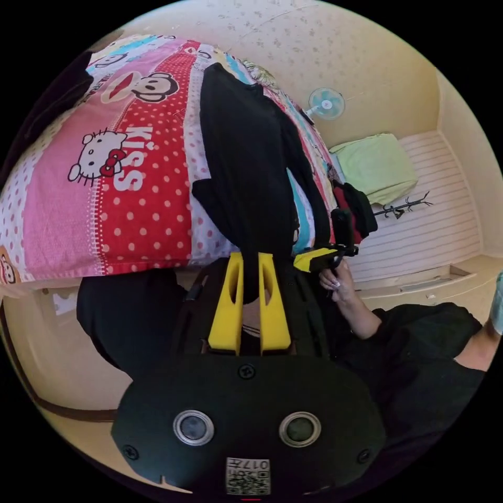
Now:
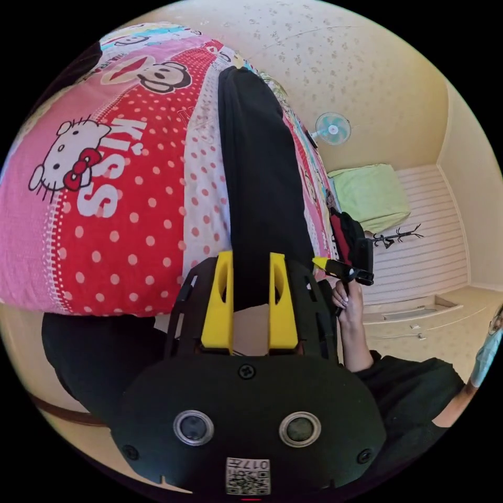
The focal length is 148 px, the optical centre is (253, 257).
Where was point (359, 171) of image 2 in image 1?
[361, 143]
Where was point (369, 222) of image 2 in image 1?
[376, 194]
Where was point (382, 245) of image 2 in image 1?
[393, 216]
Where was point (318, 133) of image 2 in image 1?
[312, 110]
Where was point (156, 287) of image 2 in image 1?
[173, 237]
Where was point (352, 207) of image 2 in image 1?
[358, 180]
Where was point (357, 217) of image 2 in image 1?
[363, 189]
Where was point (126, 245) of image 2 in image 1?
[151, 207]
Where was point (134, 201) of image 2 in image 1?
[154, 178]
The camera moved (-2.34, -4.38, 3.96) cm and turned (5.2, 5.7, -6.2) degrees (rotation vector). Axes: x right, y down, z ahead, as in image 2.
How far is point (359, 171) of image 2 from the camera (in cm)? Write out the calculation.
Same point in image 1: (361, 143)
Lens distortion: too large to triangulate
Estimated depth ~ 164.9 cm
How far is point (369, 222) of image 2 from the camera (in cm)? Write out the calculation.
Same point in image 1: (376, 194)
Lens distortion: too large to triangulate
Estimated depth ~ 168.1 cm
